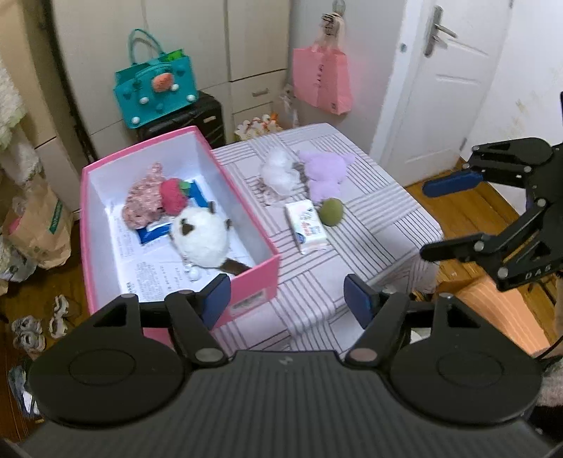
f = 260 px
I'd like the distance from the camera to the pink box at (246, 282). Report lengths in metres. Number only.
0.254
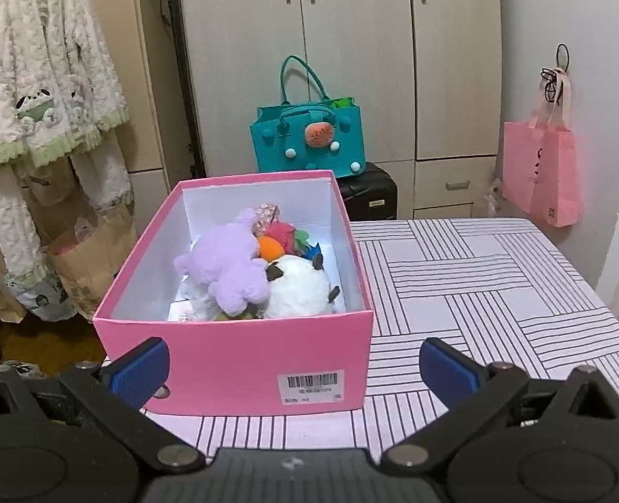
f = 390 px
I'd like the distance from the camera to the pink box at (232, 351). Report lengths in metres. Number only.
0.266
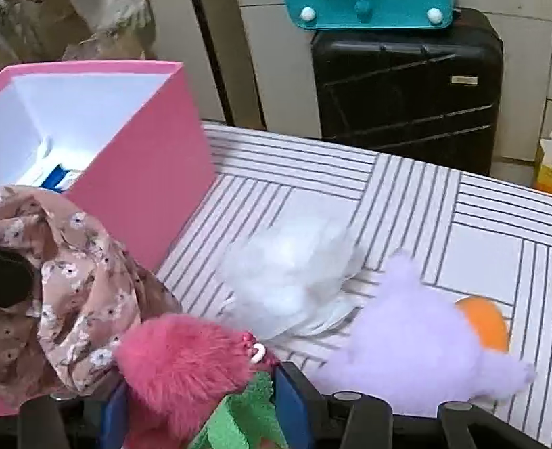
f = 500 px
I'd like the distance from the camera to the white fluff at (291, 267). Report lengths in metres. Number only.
0.270
